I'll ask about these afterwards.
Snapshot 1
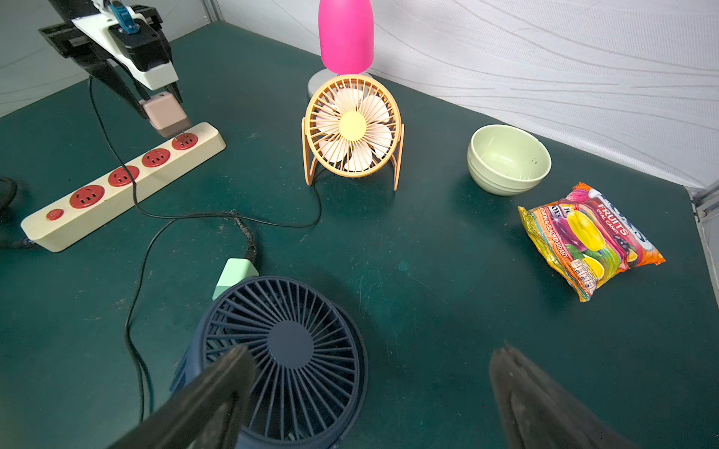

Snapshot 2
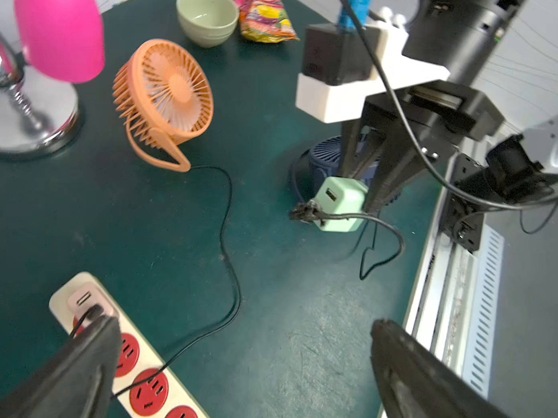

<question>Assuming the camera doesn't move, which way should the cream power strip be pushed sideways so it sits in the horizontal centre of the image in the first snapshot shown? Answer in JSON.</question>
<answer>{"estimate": "right"}</answer>
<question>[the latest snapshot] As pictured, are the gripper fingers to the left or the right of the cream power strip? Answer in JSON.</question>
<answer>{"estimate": "right"}</answer>
